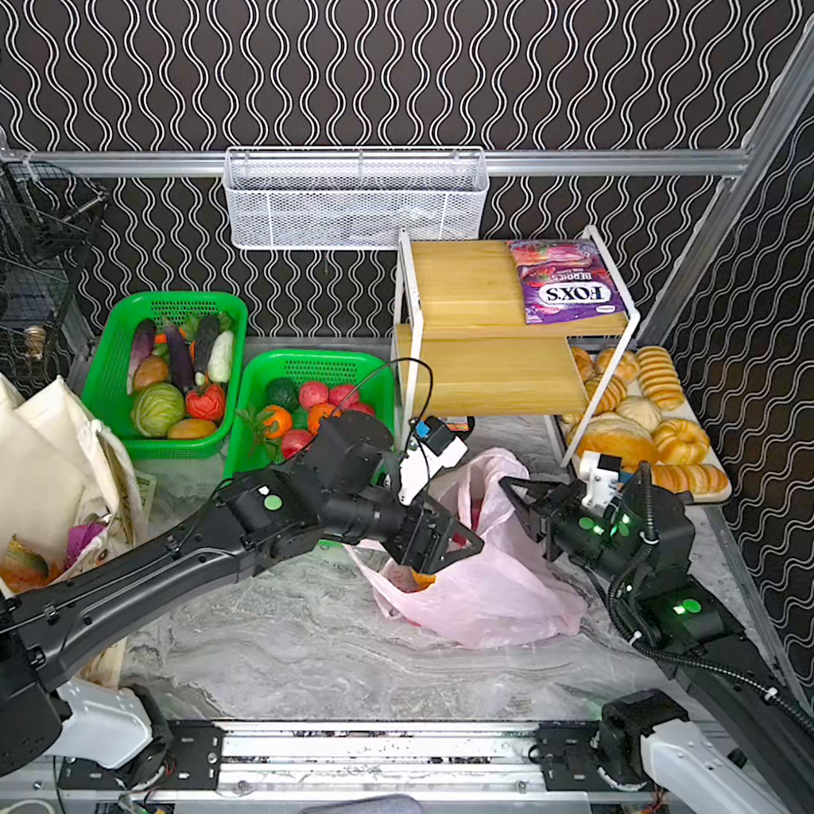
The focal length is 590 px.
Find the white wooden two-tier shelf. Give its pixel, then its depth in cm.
(484, 327), 78.7 cm
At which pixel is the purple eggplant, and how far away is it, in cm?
(180, 362), 113.7 cm
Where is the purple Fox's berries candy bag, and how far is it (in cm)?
(562, 280), 80.2 cm
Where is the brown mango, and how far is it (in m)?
(181, 428), 1.009 m
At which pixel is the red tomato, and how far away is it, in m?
(206, 401), 1.048 m
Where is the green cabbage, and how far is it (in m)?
(156, 406), 1.008 m
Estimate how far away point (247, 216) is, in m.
0.89
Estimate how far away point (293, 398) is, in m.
1.07
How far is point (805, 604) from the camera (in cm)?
84.1
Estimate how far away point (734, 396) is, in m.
0.99
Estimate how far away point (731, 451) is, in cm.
100.0
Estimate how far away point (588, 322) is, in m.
0.79
